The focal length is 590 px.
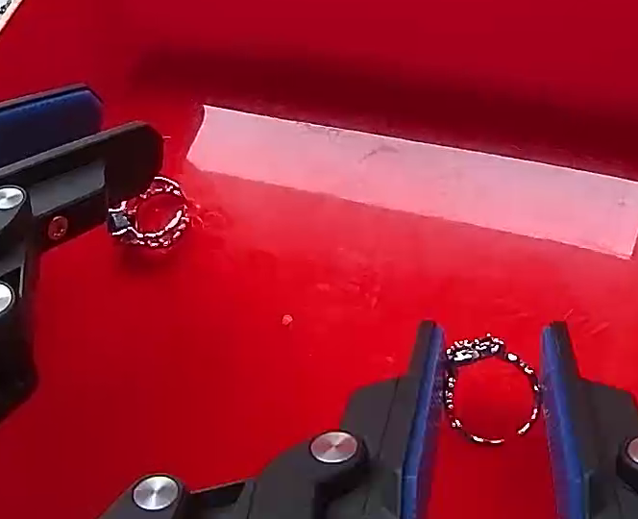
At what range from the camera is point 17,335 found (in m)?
0.08

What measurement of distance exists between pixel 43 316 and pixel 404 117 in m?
0.14

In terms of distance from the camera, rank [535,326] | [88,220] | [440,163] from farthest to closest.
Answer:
[440,163], [535,326], [88,220]

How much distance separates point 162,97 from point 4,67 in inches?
2.48

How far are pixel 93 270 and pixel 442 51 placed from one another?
131 millimetres

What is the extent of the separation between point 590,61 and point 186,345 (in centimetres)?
13.8

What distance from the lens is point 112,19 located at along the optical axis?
7.66 inches

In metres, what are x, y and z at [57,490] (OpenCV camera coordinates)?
(-0.088, 0.074, 0.168)

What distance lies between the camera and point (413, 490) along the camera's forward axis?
7.5 cm

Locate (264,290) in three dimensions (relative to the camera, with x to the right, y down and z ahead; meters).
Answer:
(-0.016, 0.009, 0.168)

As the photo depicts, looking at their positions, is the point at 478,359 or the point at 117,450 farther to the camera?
the point at 117,450

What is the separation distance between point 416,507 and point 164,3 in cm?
17.2

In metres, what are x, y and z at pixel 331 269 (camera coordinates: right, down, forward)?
(0.003, 0.003, 0.165)

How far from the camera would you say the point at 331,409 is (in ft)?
0.50

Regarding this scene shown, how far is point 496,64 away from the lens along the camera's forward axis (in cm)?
15.2

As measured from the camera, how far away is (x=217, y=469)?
0.511ft

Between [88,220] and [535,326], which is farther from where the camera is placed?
[535,326]

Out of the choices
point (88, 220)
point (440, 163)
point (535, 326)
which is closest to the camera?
point (88, 220)

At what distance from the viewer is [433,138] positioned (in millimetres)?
169

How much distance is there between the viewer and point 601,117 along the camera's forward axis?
5.89 inches

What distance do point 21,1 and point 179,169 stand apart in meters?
0.08

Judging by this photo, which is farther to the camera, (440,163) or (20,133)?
(440,163)

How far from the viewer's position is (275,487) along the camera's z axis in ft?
0.25
